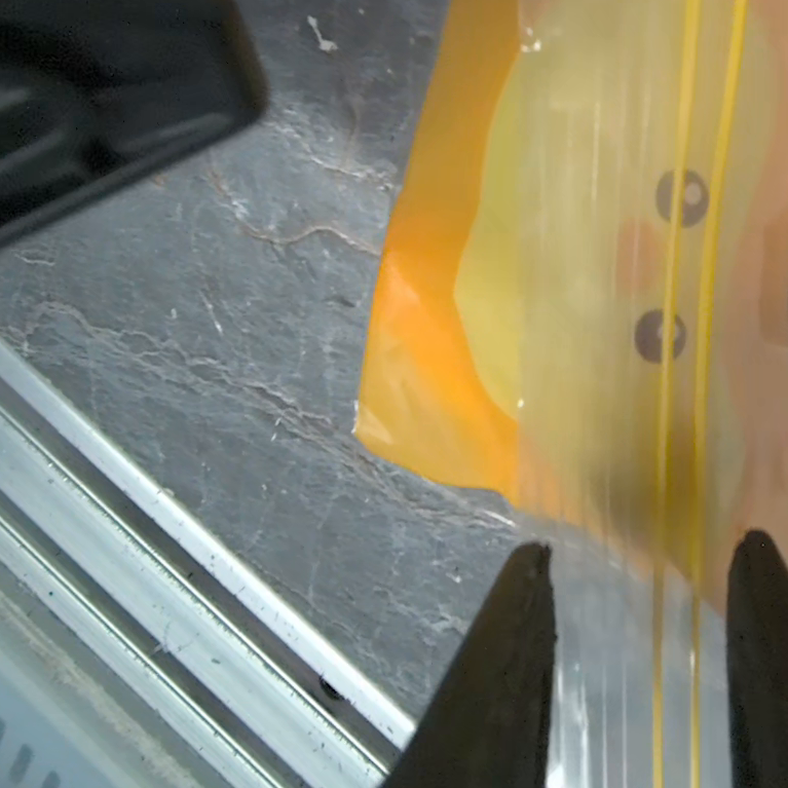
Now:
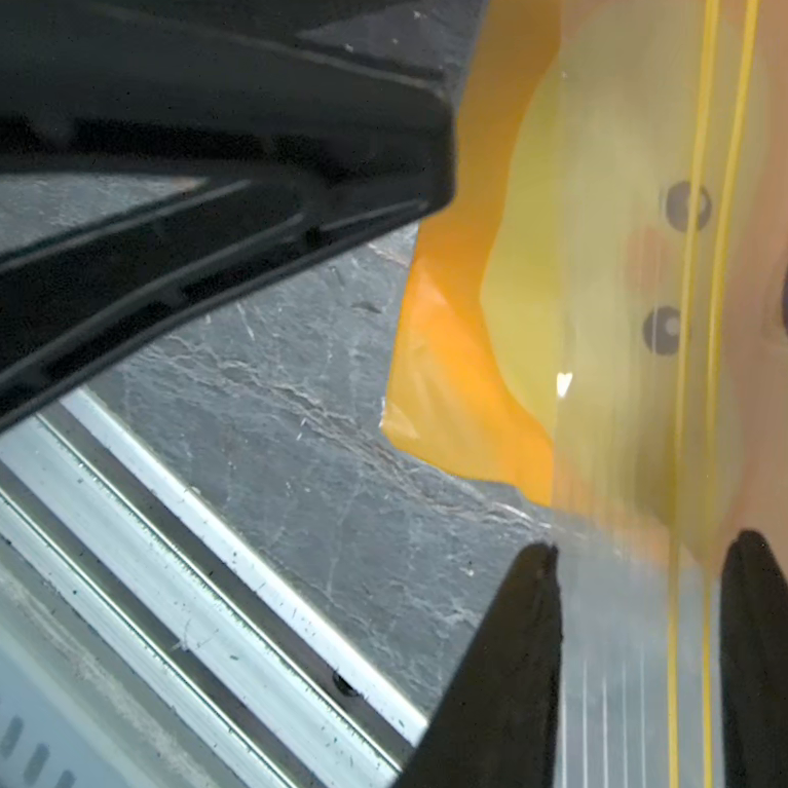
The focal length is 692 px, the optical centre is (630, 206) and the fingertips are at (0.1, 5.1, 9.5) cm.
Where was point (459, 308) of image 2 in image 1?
[433, 306]
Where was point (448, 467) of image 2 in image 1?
[427, 473]
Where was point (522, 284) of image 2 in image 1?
[499, 279]
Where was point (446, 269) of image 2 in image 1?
[418, 264]
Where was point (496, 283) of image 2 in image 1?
[471, 278]
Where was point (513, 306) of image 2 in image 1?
[489, 303]
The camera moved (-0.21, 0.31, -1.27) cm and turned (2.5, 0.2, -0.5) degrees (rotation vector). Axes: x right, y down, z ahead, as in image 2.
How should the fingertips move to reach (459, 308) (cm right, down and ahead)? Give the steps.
Same point in image 1: (433, 306)
Lens distortion: small
Without the rotation = (433, 306) rotated by (-2.5, -0.2, 0.5) degrees = (428, 335)
Shift in x = 428 - 459 = -31 px
Pixels from centre = 428 - 630 = -202 px
Depth = (focal length * move right - pixels from centre * move ahead) / shift = (692 * (-0.21) - (-202) * (-1.27)) / (-31) = (-145.32 - 256.54) / (-31) = -401.86 / (-31) = 13.0 cm
Right of the camera = (x - centre x) * depth / focal length = (459 - 630) * 13.0 / 692 = -3.2 cm
Down from the camera = (y - centre y) * depth / focal length = (308 - 206) * 13.0 / 692 = 1.9 cm
From the fingertips = (right, down, depth) - fingertips = (-3.2, 1.9, 13.0) - (0.1, 5.1, 9.5) = (-3.3, -3.2, 3.5) cm
If I closed now, would that point be between the fingertips? no
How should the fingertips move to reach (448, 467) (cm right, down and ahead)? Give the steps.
Same point in image 1: (427, 473)
Lens distortion: small
Without the rotation = (427, 473) rotated by (-2.5, -0.2, 0.5) degrees = (418, 507)
Shift in y = 507 - 467 = 40 px
Pixels from centre = 507 - 206 = 301 px
Depth = (focal length * move down - pixels from centre * move ahead) / shift = (692 * 0.31 - 301 * (-1.27)) / 40 = (214.52 - (-382.27)) / 40 = 596.79 / 40 = 14.9 cm
Right of the camera: about -3.9 cm
Down from the camera: about 5.3 cm
From the fingertips = (right, down, depth) - fingertips = (-3.9, 5.3, 14.9) - (0.1, 5.1, 9.5) = (-4.0, 0.2, 5.4) cm
If I closed now, would that point be between the fingertips? no
